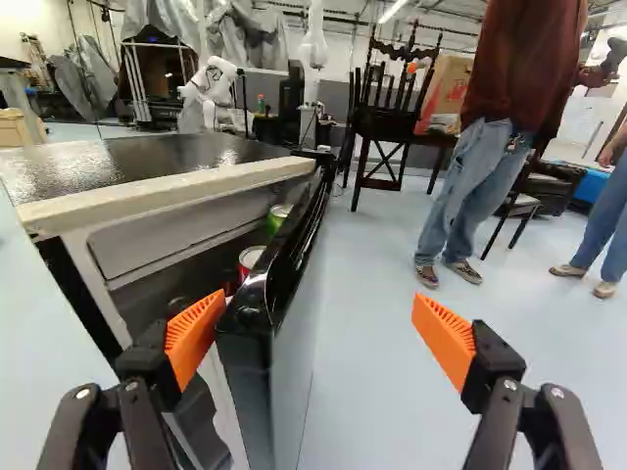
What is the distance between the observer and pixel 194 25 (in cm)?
392.1

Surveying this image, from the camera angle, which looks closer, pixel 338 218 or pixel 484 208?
pixel 484 208

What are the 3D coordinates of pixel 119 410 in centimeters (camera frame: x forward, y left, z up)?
(9.7, 8.9, -7.1)

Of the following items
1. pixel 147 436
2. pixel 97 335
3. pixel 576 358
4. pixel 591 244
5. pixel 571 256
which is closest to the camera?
pixel 147 436

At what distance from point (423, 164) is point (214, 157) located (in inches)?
153.40

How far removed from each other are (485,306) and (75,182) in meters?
1.673

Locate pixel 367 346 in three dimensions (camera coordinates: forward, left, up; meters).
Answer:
(1.011, -0.186, -0.435)

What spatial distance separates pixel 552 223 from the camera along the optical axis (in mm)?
2582

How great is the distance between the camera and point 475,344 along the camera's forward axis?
0.121 metres

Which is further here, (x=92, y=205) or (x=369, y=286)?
(x=369, y=286)

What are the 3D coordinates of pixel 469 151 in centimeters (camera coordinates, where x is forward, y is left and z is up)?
(120.4, -75.2, 49.5)

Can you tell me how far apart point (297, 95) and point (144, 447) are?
2.757 metres

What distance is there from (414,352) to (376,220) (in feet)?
4.415

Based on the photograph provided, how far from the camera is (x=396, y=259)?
1647mm

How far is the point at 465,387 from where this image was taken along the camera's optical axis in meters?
0.115

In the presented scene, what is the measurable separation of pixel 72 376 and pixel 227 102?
7.895 ft

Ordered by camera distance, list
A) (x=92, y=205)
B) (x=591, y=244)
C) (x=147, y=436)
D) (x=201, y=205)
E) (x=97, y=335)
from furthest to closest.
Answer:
(x=591, y=244) > (x=201, y=205) > (x=97, y=335) > (x=92, y=205) > (x=147, y=436)

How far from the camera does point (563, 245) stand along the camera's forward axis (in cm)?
213.7

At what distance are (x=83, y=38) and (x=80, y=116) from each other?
6.049 ft

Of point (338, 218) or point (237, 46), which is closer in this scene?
point (338, 218)

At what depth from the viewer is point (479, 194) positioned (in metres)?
1.357

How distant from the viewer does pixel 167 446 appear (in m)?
0.076

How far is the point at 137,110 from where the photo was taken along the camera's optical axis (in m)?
4.450
